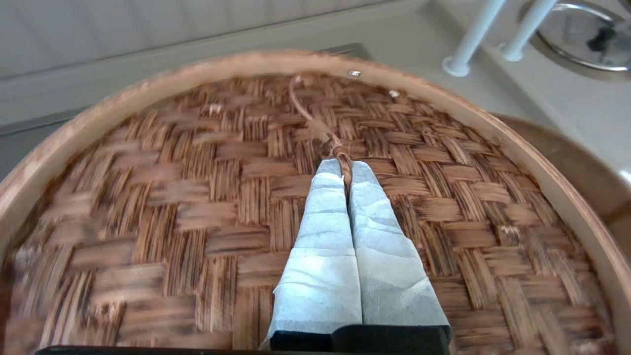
(1) Please tell me the depth of the weave at pixel (197, 206) as seen from the camera. Measure in inches. A rough figure will do. Answer in JSON.
Solution: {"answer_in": 6}
(2) From where this photo was taken, how far away is the point at (544, 249), in inches? A rough figure will do. Answer in JSON.
Solution: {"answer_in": 6}
(3) The point at (421, 120) to the weave at pixel (197, 206), how far, in inches? A rough figure will do. Answer in JSON.
Solution: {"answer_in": 6}
